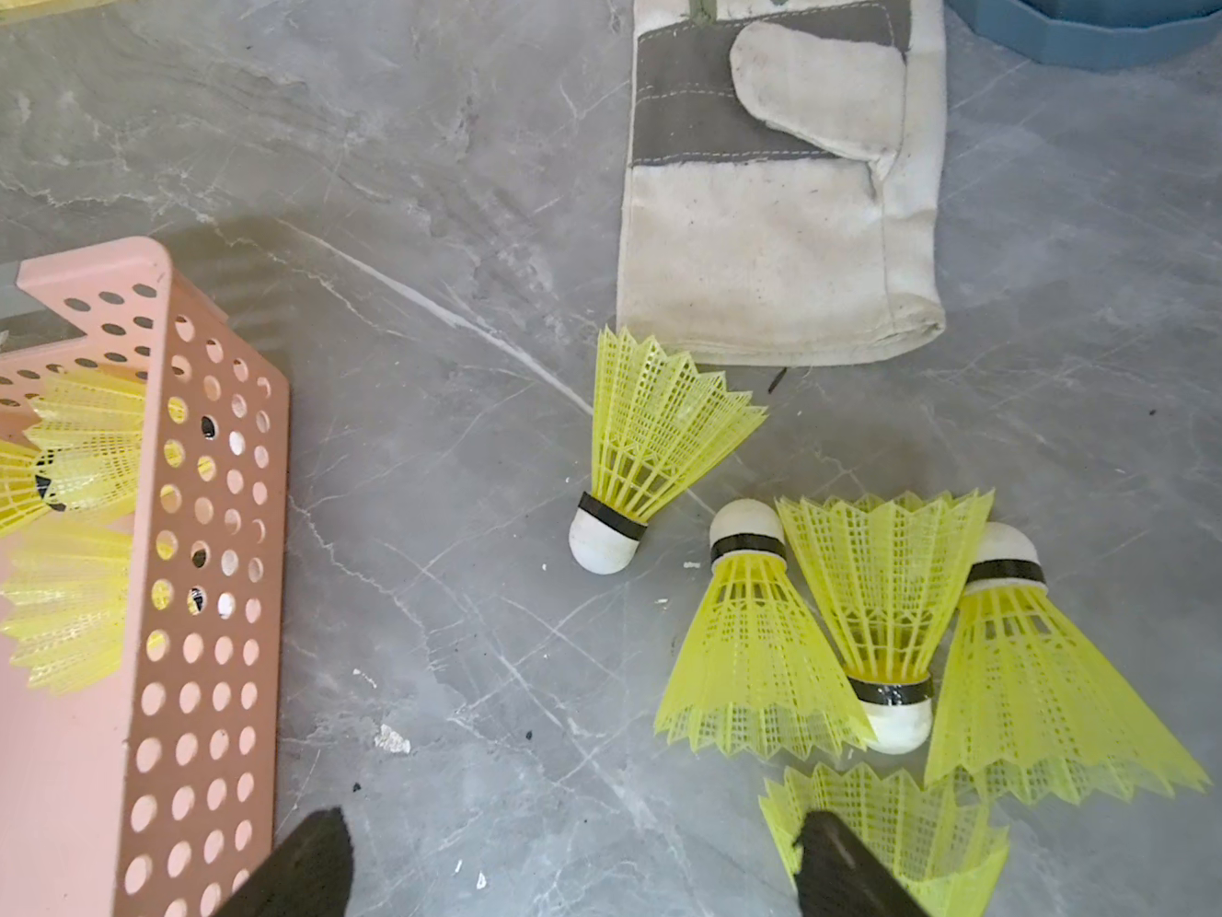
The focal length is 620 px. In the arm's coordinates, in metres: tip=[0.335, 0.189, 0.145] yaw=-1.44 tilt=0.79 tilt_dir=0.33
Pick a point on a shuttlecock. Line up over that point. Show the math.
Shuttlecock: pixel (671, 421)
Where the gripper would land: (637, 765)
Error right in the image ≈ 0.018 m
Error up in the image ≈ 0.105 m
Image right, in the arm's axes = (cos(yaw), sin(yaw)) = (cos(-1.44), sin(-1.44)) = (0.130, -0.991)
Image up, in the arm's axes = (-sin(yaw), cos(yaw)) = (0.991, 0.130)
Move = error right × image right + error up × image up = 0.018 × (0.130, -0.991) + 0.105 × (0.991, 0.130) = (0.106, -0.004) m
Goal = tip + move = (0.335, 0.189) + (0.106, -0.004) = (0.441, 0.185) m
Length of the move = √(0.106² + (-0.004)²) = 0.106 m
Lined up already (within 0.02 m)? 0.106 ≥ 0.02, so no
